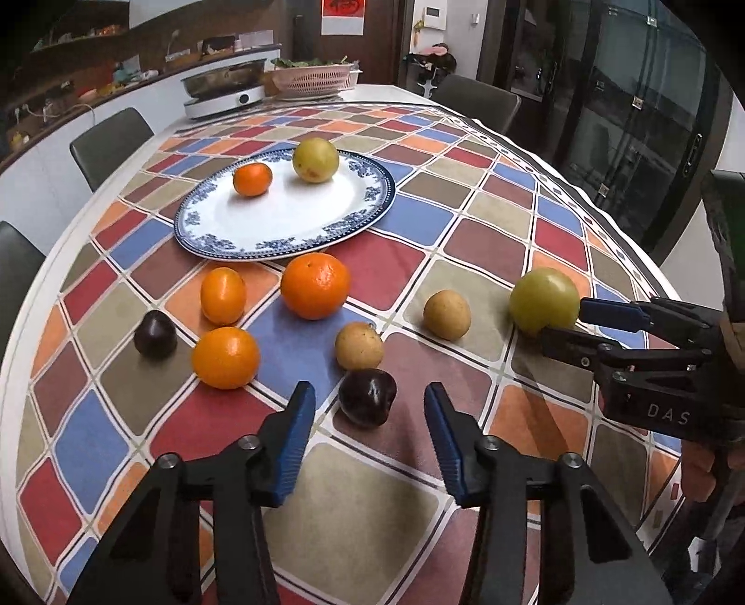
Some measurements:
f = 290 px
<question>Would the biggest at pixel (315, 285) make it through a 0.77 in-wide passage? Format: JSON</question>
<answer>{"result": false}</answer>
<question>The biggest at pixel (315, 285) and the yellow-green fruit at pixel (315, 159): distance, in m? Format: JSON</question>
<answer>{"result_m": 0.163}</answer>
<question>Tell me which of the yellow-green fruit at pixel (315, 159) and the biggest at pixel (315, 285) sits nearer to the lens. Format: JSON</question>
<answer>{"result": "biggest"}</answer>
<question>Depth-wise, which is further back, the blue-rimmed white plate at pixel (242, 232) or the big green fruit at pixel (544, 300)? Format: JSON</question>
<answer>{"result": "blue-rimmed white plate"}</answer>
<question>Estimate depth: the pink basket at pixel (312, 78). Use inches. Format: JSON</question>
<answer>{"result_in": 21.0}</answer>
